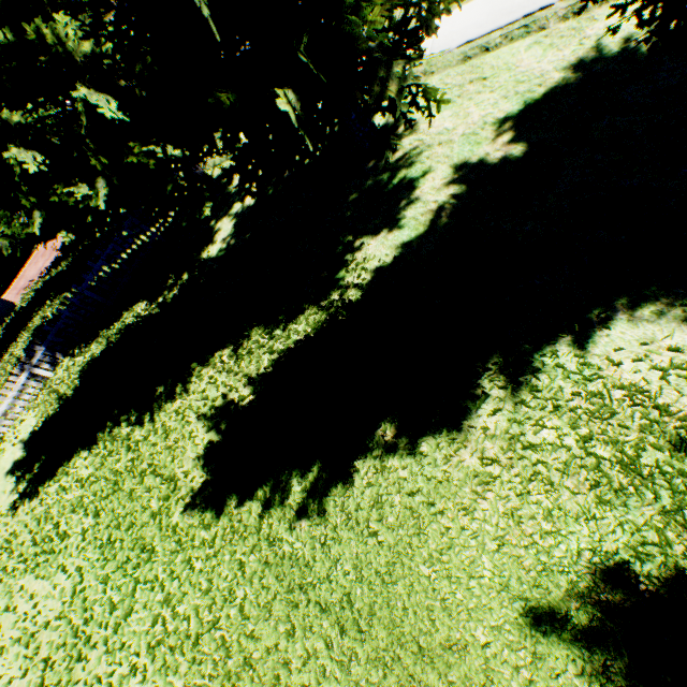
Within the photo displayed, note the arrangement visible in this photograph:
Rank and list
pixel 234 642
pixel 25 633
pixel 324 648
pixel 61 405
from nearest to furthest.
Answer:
pixel 324 648
pixel 234 642
pixel 25 633
pixel 61 405

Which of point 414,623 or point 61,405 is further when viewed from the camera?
point 61,405

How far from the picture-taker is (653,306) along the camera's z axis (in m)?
3.23

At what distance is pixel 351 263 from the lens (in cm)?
595

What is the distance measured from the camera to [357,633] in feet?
10.2

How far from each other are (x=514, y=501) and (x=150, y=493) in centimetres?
538

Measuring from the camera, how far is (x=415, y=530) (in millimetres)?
3275

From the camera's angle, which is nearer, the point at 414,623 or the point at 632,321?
the point at 414,623

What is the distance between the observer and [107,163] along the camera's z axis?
23.6ft

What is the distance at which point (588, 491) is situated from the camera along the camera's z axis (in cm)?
273

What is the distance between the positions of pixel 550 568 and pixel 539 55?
22.3 ft

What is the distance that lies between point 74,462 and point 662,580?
935cm

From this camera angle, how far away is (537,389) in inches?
128

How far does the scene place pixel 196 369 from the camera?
6.30 m

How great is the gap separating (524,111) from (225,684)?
315 inches

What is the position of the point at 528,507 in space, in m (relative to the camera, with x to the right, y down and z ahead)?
(1.53, 1.35, 2.84)

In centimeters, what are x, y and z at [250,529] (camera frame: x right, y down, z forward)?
(-114, 229, 423)

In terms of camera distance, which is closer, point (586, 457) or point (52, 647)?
point (586, 457)

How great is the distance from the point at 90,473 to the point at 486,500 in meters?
7.26

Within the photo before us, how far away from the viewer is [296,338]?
18.3 ft

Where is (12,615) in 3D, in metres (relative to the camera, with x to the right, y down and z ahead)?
(-5.84, 4.80, 6.06)

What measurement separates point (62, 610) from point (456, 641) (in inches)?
243

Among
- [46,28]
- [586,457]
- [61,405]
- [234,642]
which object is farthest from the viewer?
[61,405]
